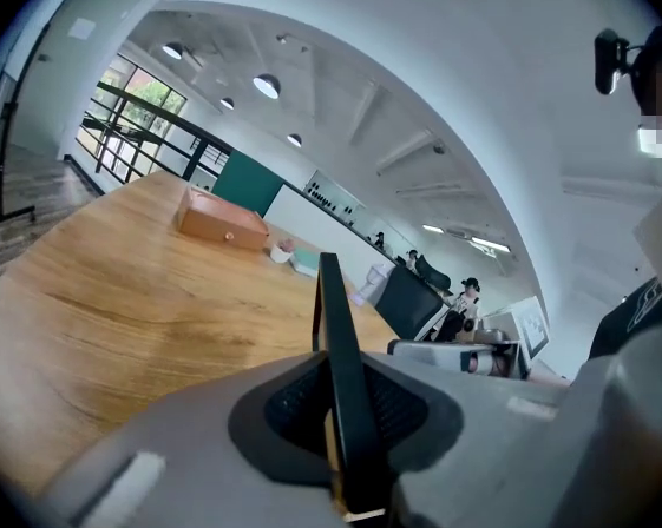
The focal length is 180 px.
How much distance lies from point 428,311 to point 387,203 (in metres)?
5.472

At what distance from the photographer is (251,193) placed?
1.062 meters

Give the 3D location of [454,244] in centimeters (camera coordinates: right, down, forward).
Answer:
(422.0, -66.4, 528.9)

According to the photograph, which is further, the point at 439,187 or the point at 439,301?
the point at 439,187

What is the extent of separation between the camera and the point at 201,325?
0.221 meters

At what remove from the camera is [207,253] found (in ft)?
1.180

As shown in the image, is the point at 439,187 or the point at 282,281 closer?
the point at 282,281

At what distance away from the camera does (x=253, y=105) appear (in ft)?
13.593

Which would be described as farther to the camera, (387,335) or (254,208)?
(254,208)

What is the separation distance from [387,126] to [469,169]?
2.680 m

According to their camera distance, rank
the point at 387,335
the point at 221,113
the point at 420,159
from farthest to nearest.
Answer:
the point at 221,113 > the point at 420,159 > the point at 387,335

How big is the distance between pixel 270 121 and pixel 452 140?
558.3 cm

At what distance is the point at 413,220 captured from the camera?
608.0 centimetres

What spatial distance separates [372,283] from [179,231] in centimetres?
64.1

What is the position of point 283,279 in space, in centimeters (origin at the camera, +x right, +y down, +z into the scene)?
(-13.5, 4.6, 49.8)

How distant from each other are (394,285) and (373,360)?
1.271 metres

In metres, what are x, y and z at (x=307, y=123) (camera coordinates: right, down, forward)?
(-0.756, -4.330, 4.596)

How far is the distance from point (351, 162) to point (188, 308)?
6.334 metres

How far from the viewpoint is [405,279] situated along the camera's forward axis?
1270mm

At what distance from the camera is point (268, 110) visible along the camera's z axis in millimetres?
4321

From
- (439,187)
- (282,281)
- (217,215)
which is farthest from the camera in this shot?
(439,187)

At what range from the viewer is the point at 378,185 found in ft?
18.979

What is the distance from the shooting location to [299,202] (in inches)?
42.59
